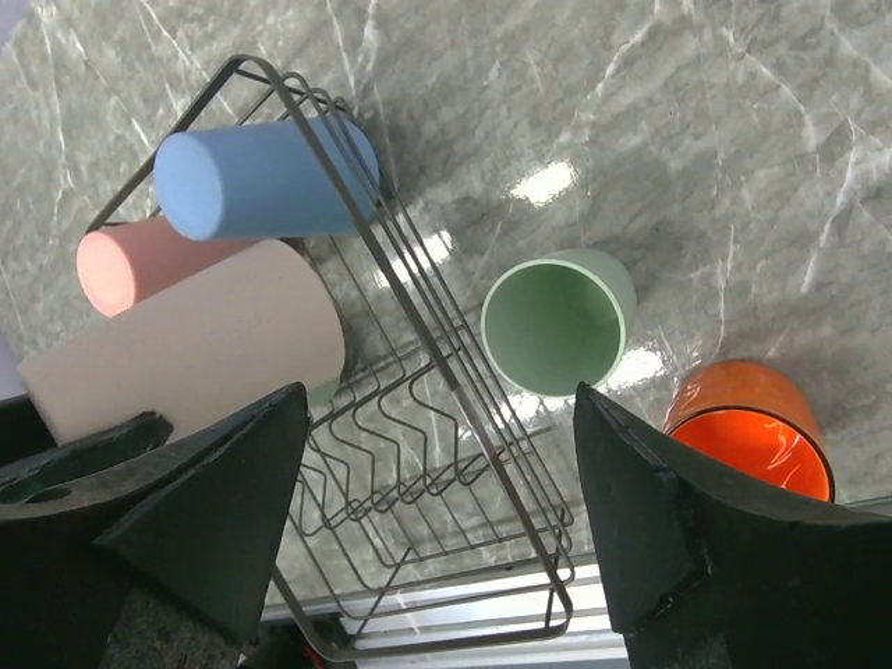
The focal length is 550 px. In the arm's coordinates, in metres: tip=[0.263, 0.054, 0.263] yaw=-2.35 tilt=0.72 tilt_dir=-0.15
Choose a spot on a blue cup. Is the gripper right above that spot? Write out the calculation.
Blue cup: pixel (243, 181)
Spot straight below the gripper: (610, 269)
Offset right in the picture ≈ -0.186 m
Offset up in the picture ≈ 0.049 m
Picture right, in the arm's axes = (cos(yaw), sin(yaw)) = (cos(-2.35), sin(-2.35)) = (-0.703, -0.711)
Picture up, in the arm's axes = (-sin(yaw), cos(yaw)) = (0.711, -0.703)
Move = offset right · picture right + offset up · picture up = -0.186 · (-0.703, -0.711) + 0.049 · (0.711, -0.703) = (0.166, 0.098) m
Target = tip + move = (0.263, 0.054) + (0.166, 0.098) = (0.429, 0.152) m
Distance to move = √(0.166² + 0.098²) = 0.193 m
Lined up (within 0.02 m)? 0.193 ≥ 0.02, so no
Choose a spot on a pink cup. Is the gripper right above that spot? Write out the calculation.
Pink cup: pixel (128, 261)
Spot straight below the gripper: (610, 269)
Offset right in the picture ≈ -0.289 m
Offset up in the picture ≈ -0.002 m
Picture right, in the arm's axes = (cos(yaw), sin(yaw)) = (cos(-2.35), sin(-2.35)) = (-0.703, -0.711)
Picture up, in the arm's axes = (-sin(yaw), cos(yaw)) = (0.711, -0.703)
Move = offset right · picture right + offset up · picture up = -0.289 · (-0.703, -0.711) + (-0.002) · (0.711, -0.703) = (0.202, 0.207) m
Target = tip + move = (0.263, 0.054) + (0.202, 0.207) = (0.465, 0.261) m
Distance to move = √(0.202² + 0.207²) = 0.289 m
Lined up (within 0.02 m)? 0.289 ≥ 0.02, so no
